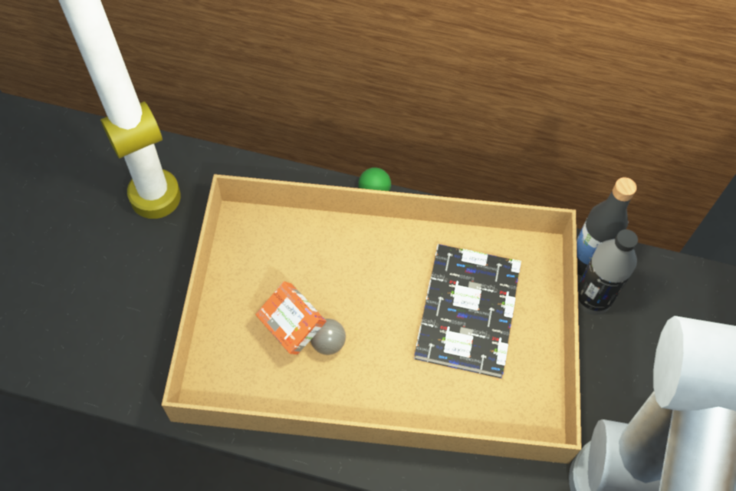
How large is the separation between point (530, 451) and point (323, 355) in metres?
0.347

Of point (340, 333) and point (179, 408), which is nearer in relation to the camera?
point (179, 408)

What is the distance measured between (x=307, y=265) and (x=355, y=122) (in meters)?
0.648

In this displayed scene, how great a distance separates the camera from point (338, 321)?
1375 millimetres

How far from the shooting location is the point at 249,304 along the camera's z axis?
138.4cm

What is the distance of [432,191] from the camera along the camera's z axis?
7.036 feet

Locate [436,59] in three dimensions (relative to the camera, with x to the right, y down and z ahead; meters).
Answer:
(0.139, -0.377, 1.733)

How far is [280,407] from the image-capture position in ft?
4.271

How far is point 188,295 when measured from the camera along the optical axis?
51.58 inches

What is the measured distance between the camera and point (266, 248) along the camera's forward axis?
4.713 ft

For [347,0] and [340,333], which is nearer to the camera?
[340,333]

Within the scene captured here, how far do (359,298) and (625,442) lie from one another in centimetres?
48.6

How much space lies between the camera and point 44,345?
52.92 inches

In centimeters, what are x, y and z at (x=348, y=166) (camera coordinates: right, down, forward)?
(-4.9, -19.9, 214.5)

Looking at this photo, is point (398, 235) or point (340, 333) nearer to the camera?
point (340, 333)

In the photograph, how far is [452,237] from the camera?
4.778ft

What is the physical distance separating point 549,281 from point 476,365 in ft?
0.674
